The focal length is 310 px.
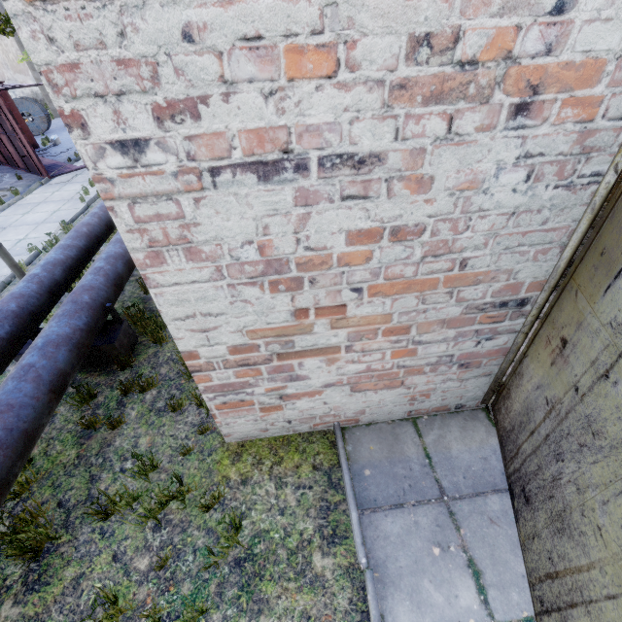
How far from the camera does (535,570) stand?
8.87ft

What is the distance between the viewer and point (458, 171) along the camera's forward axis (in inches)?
81.6

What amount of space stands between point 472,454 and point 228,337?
3244mm

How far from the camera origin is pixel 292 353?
3070mm

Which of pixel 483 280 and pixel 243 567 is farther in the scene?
pixel 243 567

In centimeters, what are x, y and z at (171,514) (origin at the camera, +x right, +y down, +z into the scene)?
(-156, 228, 348)

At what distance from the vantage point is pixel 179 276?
2355 millimetres

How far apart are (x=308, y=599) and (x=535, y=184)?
13.1ft

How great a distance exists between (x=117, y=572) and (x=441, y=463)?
3655mm

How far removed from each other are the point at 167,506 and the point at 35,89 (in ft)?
142

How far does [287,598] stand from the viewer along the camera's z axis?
291 cm

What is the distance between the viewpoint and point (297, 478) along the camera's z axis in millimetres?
3689

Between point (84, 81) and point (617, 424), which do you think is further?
point (617, 424)

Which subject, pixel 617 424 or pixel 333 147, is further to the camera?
pixel 617 424

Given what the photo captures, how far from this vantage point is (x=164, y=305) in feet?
8.26

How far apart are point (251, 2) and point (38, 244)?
1032 cm

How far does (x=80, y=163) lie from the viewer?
14.6 m

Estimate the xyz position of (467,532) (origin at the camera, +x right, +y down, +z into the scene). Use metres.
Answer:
(1.62, 2.28, 3.21)

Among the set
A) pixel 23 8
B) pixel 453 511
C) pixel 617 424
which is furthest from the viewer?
pixel 453 511

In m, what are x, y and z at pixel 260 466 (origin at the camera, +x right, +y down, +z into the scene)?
(-0.61, 1.91, 3.81)

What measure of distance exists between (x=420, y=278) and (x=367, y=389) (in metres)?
1.57

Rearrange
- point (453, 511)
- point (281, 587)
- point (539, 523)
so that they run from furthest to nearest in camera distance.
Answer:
1. point (453, 511)
2. point (281, 587)
3. point (539, 523)

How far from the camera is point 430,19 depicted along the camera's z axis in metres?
1.56
